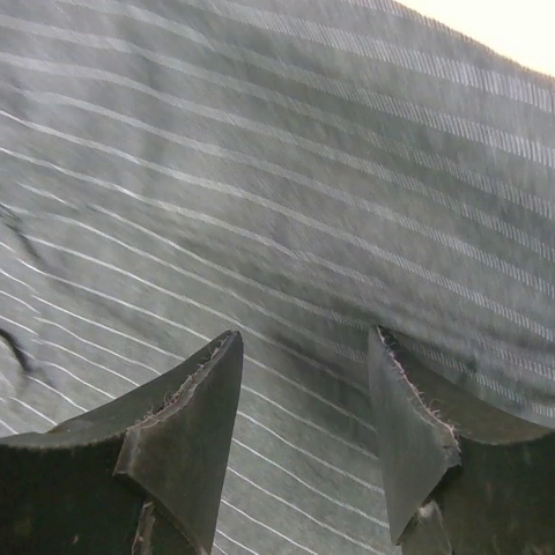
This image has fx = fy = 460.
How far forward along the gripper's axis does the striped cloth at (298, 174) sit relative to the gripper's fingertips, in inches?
1.6 inches
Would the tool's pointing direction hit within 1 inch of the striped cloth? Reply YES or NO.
NO
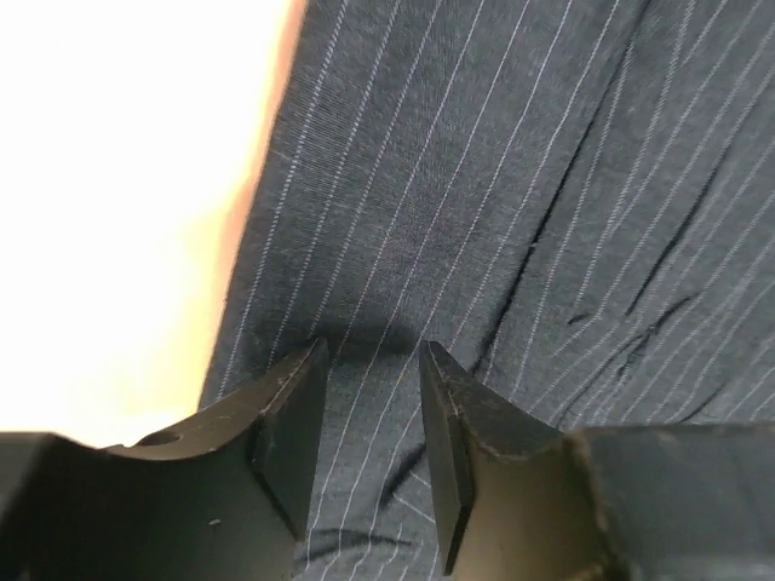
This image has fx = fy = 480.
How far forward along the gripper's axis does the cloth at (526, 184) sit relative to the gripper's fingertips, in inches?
1.2 inches
